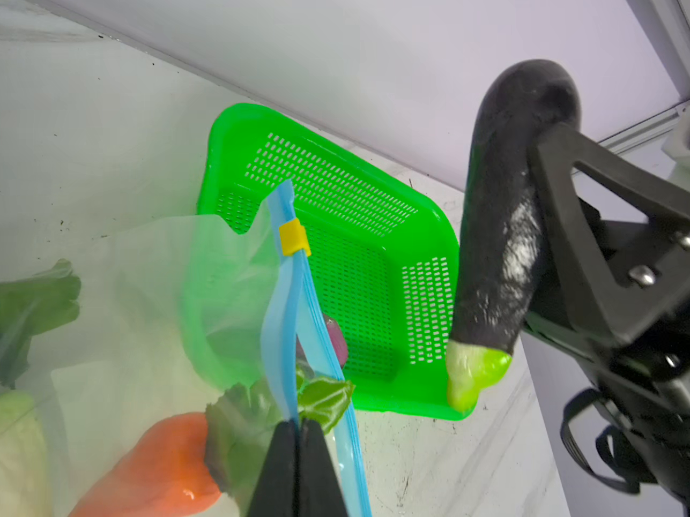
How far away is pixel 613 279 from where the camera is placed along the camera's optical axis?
0.159 metres

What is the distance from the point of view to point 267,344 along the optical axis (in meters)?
0.108

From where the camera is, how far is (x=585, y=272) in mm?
152

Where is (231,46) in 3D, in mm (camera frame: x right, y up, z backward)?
(-146, 253, -434)

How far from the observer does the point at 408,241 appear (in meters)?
0.553

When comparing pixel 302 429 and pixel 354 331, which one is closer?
pixel 302 429

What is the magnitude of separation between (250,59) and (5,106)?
10.87 inches

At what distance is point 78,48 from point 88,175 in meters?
0.142

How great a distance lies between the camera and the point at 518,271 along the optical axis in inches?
6.04

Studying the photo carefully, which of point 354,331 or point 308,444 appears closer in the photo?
point 308,444

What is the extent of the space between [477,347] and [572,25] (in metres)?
0.530

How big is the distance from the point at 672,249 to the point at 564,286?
41mm

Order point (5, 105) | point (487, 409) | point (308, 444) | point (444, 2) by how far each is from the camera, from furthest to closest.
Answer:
point (487, 409)
point (444, 2)
point (5, 105)
point (308, 444)

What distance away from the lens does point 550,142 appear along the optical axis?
15.5 centimetres

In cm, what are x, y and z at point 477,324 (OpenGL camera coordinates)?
(5.0, -2.3, -15.0)

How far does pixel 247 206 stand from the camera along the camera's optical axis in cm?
42.2

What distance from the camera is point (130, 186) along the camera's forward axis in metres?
0.338
